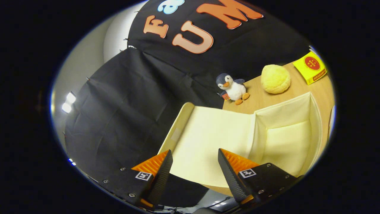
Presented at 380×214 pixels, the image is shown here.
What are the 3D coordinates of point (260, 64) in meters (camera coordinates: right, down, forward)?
(0.497, -0.391, 0.519)

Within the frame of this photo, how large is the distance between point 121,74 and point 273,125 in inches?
47.27

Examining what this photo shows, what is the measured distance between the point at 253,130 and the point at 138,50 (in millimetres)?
1333

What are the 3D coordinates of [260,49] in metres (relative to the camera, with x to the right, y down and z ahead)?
(0.448, -0.472, 0.401)

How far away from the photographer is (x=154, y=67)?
2.921 ft

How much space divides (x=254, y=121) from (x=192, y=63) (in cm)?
81.1

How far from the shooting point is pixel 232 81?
0.511m

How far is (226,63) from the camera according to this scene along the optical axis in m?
0.678

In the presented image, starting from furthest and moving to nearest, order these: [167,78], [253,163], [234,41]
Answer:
[167,78], [234,41], [253,163]

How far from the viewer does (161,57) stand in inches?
33.96

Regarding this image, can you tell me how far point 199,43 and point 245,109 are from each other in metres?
0.639

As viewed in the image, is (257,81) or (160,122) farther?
(160,122)

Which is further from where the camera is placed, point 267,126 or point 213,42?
point 213,42

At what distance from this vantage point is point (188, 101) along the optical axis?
101.1 cm

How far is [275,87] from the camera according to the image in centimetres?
30.5

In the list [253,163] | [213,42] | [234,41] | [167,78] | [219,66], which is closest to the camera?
[253,163]

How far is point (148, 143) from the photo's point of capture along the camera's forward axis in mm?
689

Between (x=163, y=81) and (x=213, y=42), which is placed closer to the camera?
(x=213, y=42)

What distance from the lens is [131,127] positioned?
0.660 meters

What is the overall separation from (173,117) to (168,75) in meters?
0.490

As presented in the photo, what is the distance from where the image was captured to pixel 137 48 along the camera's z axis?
0.803m

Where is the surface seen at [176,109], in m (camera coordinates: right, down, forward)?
(-0.158, -0.014, 0.901)

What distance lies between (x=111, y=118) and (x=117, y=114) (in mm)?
76
